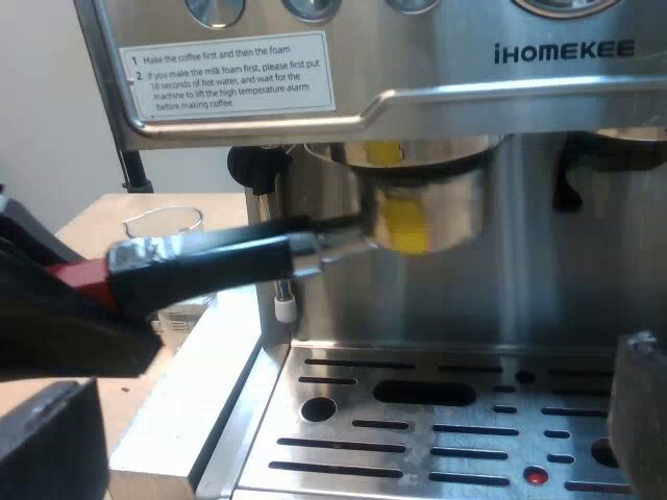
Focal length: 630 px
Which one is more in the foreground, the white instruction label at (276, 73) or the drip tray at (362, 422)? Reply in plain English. Of the white instruction label at (276, 73) and the drip tray at (362, 422), the shallower in depth is the white instruction label.
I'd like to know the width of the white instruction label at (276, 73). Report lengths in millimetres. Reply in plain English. The width across the white instruction label at (276, 73) works out to 24 millimetres.
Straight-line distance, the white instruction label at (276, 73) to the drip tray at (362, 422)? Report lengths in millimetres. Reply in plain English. The white instruction label at (276, 73) and the drip tray at (362, 422) sit about 198 millimetres from each other.
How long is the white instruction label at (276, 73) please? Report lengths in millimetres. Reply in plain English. From one end to the other, the white instruction label at (276, 73) is roughly 69 millimetres.
